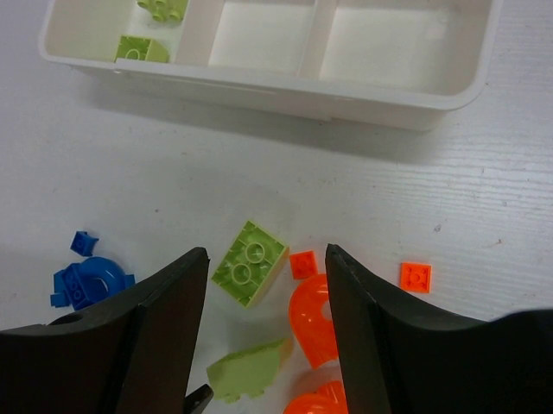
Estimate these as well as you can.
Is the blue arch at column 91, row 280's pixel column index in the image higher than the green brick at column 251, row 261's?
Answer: no
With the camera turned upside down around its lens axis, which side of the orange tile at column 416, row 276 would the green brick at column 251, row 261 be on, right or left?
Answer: right
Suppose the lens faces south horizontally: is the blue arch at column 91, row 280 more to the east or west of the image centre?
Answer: east
